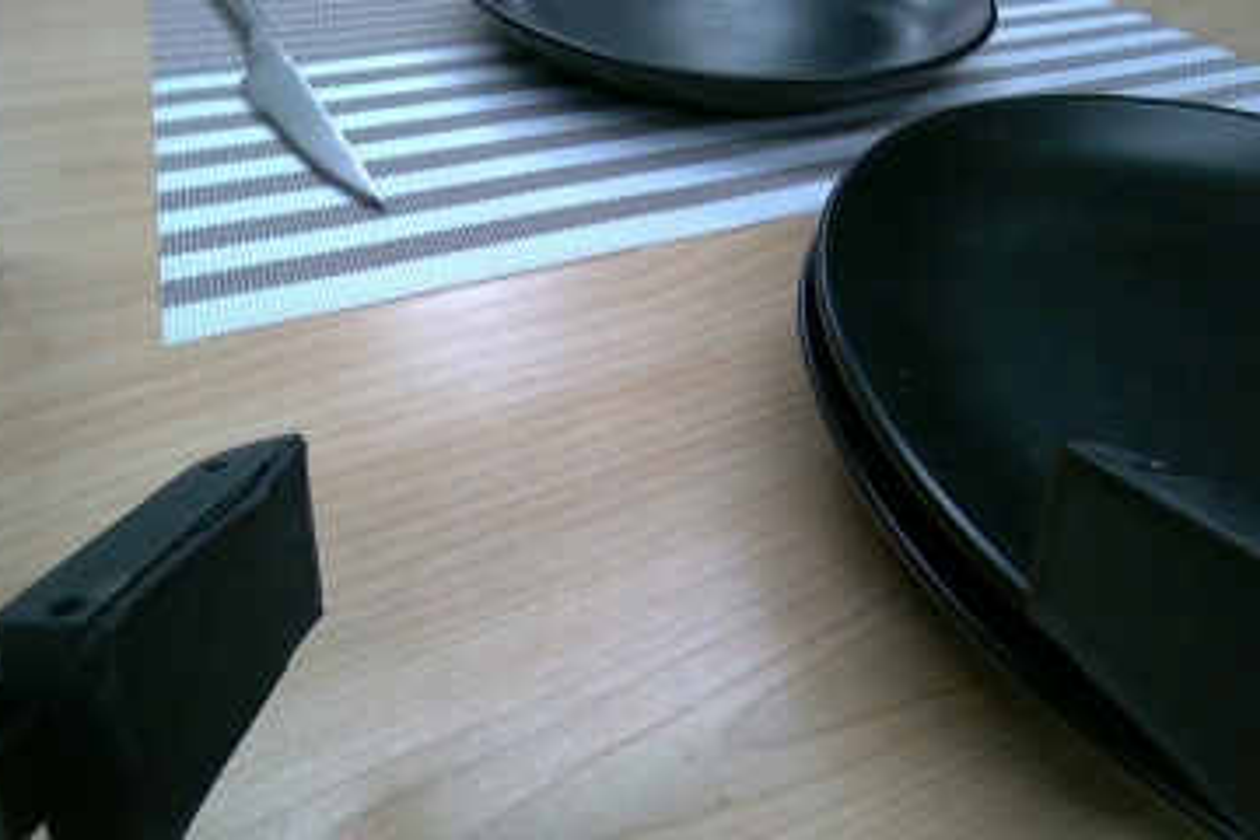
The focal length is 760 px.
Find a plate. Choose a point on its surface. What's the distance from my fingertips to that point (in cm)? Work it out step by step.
Where the fingertips would meet: pixel (668, 469), depth: about 11.4 cm
Plate: pixel (803, 47), depth: about 30.2 cm
Forward = object depth - fingertip depth = 30.2 - 11.4 = 18.8 cm
Right of the fingertips: about 7.0 cm
Down from the fingertips: about -15.7 cm
Distance = sqrt(forward^2 + right^2 + down^2) = sqrt(18.8^2 + 7.0^2 + (-15.7)^2) = 25.5 cm
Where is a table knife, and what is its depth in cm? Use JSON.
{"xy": [278, 92], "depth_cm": 25.9}
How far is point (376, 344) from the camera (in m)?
0.183
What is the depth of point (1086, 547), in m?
0.082
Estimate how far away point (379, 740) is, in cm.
12.2
